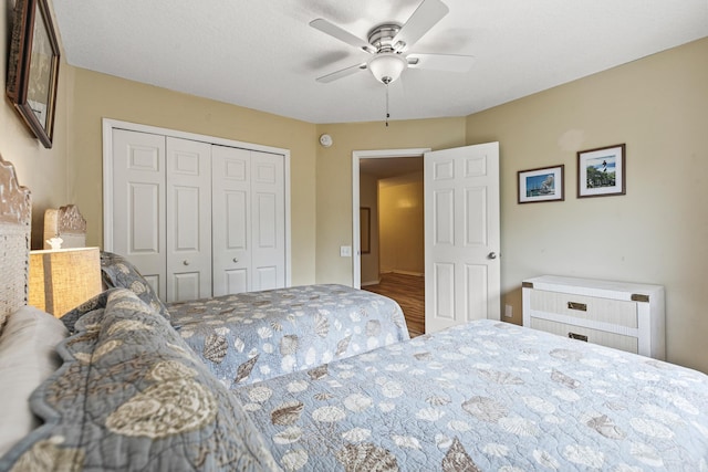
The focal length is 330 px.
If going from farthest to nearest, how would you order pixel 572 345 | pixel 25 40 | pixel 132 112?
pixel 132 112 → pixel 572 345 → pixel 25 40

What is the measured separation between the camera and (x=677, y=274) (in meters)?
2.29

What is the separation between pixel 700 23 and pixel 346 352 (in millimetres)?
2981

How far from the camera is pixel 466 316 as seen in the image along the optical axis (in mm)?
3408

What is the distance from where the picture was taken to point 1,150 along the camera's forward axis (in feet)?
3.63

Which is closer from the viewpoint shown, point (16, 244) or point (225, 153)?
point (16, 244)

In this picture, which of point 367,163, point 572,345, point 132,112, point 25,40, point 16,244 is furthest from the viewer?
point 367,163

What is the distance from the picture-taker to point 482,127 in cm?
351

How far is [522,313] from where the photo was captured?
3.01 metres

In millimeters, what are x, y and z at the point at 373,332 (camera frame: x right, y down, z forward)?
(129, 642, 2180)

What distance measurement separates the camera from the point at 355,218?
12.8 ft

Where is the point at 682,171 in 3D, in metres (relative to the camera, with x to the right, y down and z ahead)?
(2.27, -0.44, 2.26)

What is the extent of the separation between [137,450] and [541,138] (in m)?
3.51

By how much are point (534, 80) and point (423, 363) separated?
8.81ft

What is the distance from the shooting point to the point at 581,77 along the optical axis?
2.74 m

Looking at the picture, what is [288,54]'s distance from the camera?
2357 millimetres

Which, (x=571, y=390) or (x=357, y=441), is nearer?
(x=357, y=441)

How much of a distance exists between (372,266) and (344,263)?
3532 millimetres

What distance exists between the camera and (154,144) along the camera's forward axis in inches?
114

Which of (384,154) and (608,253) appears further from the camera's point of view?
(384,154)

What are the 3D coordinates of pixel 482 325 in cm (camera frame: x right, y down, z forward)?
(70, 48, 177)

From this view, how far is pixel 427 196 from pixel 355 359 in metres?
2.66

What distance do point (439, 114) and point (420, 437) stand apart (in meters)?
3.43
